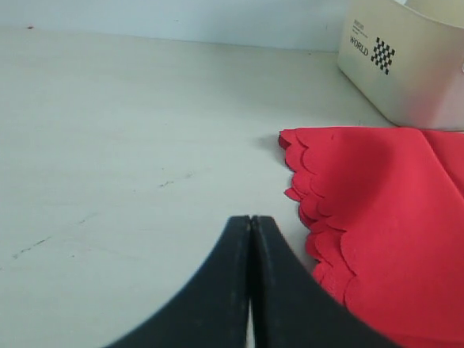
Measured at the fingertips, my distance to the black checkered square @ x=383, y=54 is 44.6 centimetres.
Relative to my fingers, the cream bin @ x=422, y=86 is on my right.
